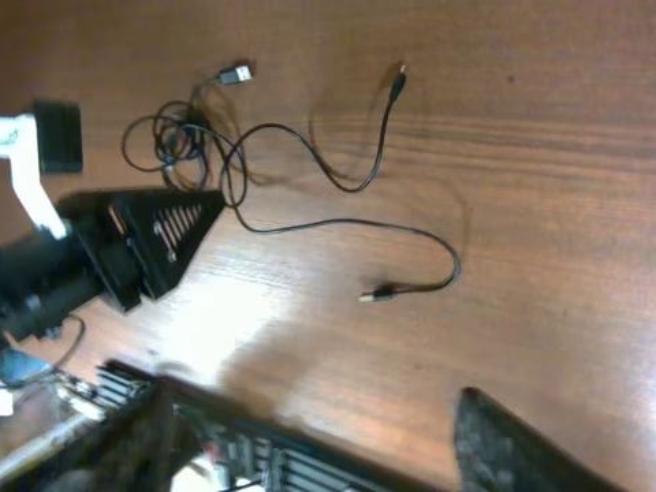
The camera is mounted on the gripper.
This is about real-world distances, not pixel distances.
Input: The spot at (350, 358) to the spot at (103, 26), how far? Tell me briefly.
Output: I get 45.9 cm.
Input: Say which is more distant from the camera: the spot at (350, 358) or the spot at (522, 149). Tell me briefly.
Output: The spot at (350, 358) is more distant.
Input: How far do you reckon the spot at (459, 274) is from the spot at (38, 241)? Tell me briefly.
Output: It's about 30.4 cm.
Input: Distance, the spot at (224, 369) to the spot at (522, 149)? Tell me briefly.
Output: The distance is about 41.5 cm.
